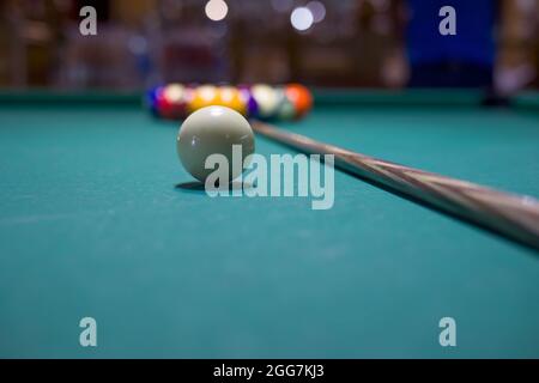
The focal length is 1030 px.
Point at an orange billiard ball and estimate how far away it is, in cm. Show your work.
Pixel: (300, 98)
Edge pixels: (292, 84), (306, 114)
Span in pixels = √((306 − 292)² + (114 − 84)²) = 33 px
True span ≈ 5.4 cm
Depth = focal length × true span ÷ span in pixels = 1030 × 5.4 ÷ 33 = 168.5 cm
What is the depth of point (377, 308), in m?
0.715
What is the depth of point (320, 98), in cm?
200.9
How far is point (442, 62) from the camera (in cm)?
217.8
